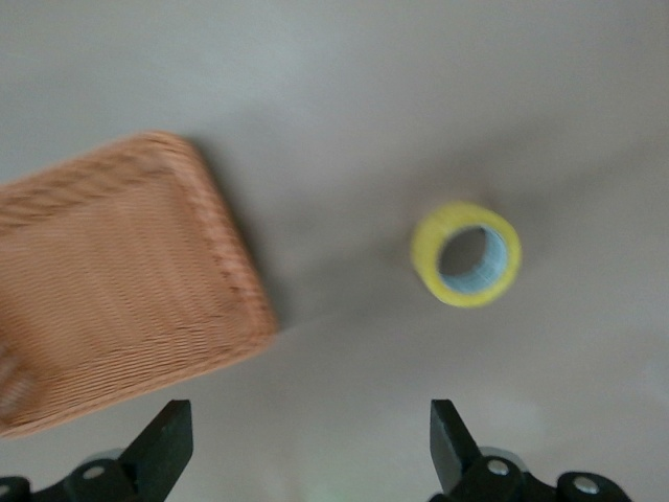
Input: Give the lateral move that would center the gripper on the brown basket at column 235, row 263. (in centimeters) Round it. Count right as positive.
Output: -9
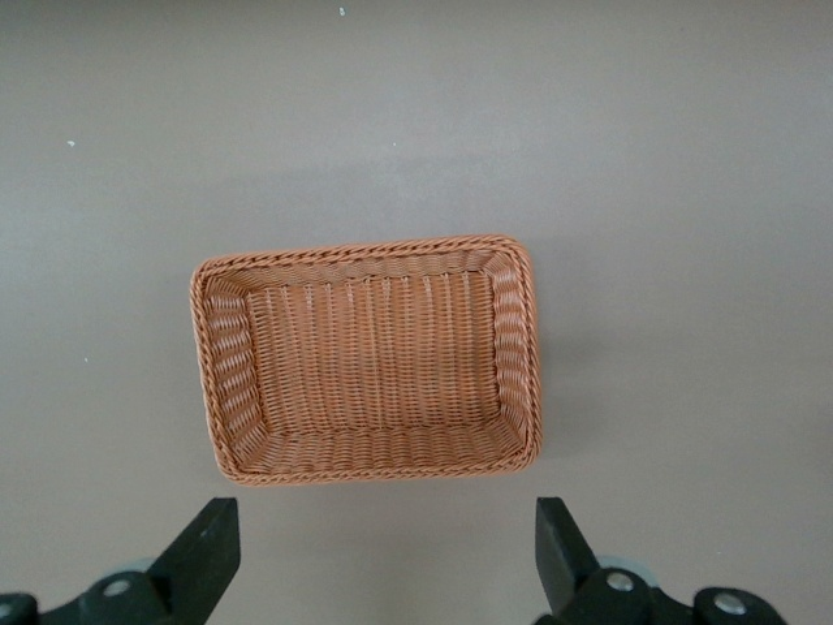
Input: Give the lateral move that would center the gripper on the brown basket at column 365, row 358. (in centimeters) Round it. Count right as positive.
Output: -5
